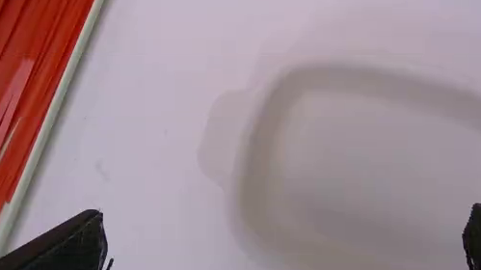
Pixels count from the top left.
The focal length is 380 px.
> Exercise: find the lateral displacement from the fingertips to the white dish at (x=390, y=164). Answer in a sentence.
The side-to-side move that centers the gripper on the white dish at (x=390, y=164) is 7.3 cm to the right.
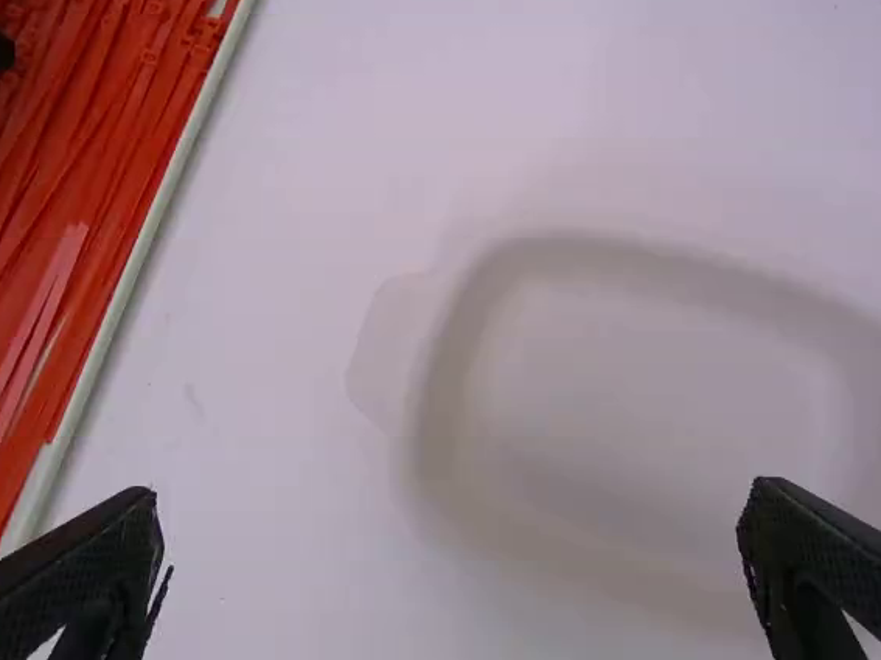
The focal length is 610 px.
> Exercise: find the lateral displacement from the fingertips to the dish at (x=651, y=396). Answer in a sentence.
The side-to-side move that centers the gripper on the dish at (x=651, y=396) is 8.5 cm to the right.
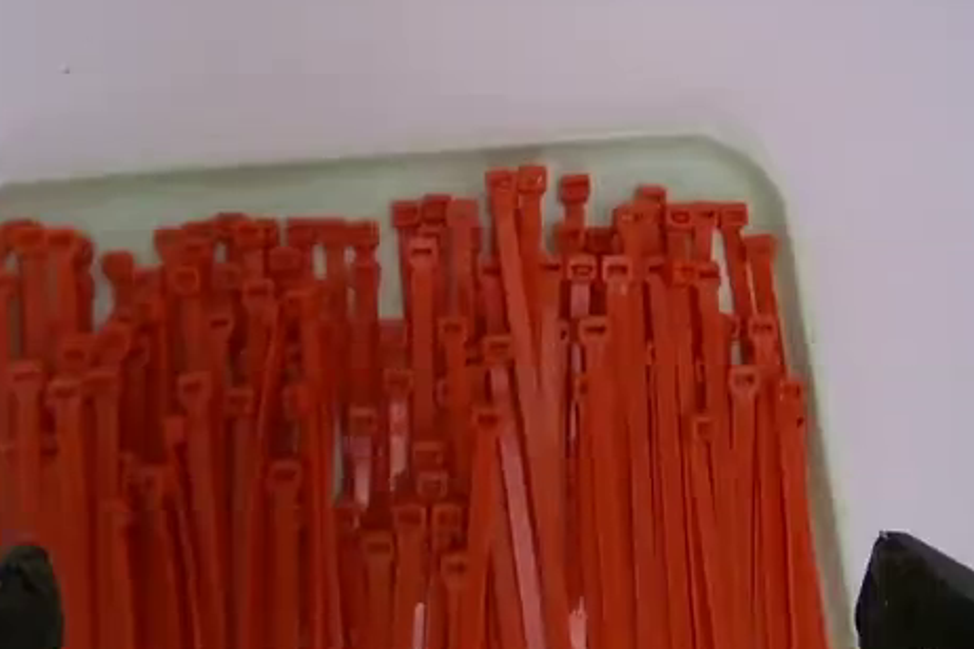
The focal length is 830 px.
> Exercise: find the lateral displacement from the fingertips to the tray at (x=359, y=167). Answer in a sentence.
The side-to-side move that centers the gripper on the tray at (x=359, y=167) is 3.2 cm to the left.
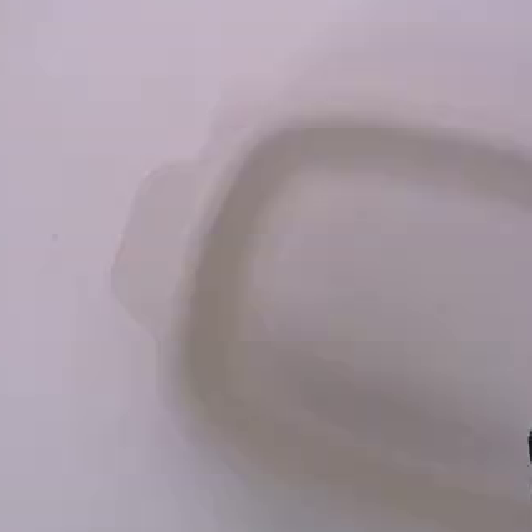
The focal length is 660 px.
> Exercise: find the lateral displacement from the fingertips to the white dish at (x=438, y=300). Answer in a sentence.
The side-to-side move that centers the gripper on the white dish at (x=438, y=300) is 8.4 cm to the right.
